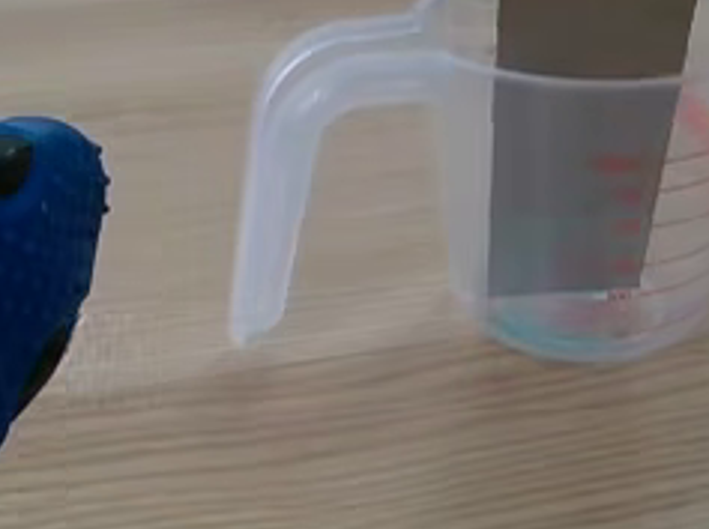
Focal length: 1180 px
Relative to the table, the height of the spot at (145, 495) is 0.000 m.
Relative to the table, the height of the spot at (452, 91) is 0.078 m.
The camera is 0.184 m above the table.
